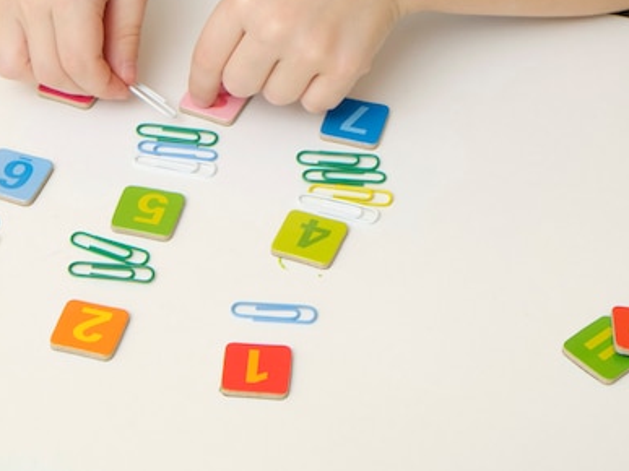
The distance from the wooden number block seen at (309, 239) to the white paper clip seen at (338, 208) is 2 centimeters.
The distance from the camera to the paper clip seen at (275, 312) is 55 centimeters.
The range from the camera to the green paper clip seen at (343, 176) is 60 centimeters.
In this image, the depth of the white paper clip seen at (338, 208) is roughly 59 centimeters.
The range from the camera to pixel (361, 341) is 54 centimeters.
In camera coordinates, the wooden number block seen at (309, 239) has a depth of 57 centimeters.
Between pixel (85, 346) and the paper clip seen at (275, 312), the distance is 6 centimeters.
The direct distance between pixel (49, 135) and the green paper clip seen at (343, 176) works out to 11 centimeters.
